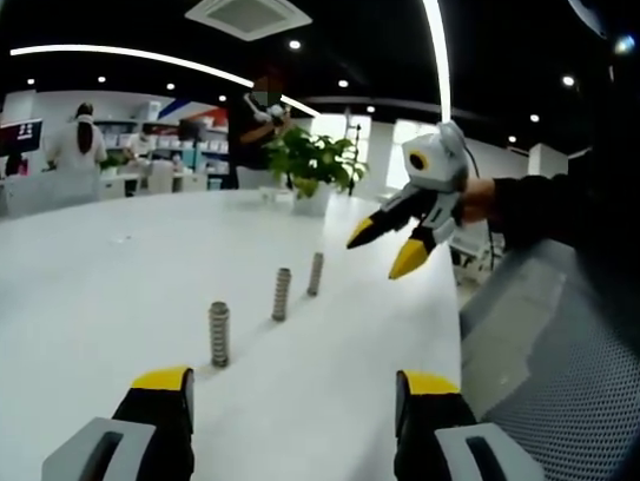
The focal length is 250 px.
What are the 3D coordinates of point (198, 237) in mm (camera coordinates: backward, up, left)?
(-488, 9, 257)

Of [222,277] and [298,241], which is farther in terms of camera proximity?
[298,241]

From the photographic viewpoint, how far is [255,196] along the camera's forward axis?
1236 millimetres

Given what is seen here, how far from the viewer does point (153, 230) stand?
48.6 cm

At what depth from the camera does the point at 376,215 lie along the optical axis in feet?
1.026

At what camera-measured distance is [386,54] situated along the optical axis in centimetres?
278.3

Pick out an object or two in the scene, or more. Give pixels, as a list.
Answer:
- ceiling vent (248, 8)

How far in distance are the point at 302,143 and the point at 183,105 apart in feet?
15.265

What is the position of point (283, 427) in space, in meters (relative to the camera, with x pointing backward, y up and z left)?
(-0.131, -0.124, 0.022)

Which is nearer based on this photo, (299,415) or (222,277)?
(299,415)

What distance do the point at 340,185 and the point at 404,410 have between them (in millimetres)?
904

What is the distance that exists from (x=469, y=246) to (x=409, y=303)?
2950 mm

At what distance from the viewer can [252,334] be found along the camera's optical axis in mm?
226

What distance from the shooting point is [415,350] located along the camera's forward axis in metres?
0.237

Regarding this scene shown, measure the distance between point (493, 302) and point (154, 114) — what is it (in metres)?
5.293

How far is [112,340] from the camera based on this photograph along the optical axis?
15.7 cm

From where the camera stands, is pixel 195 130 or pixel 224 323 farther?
pixel 195 130

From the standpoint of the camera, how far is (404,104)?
13.499 ft
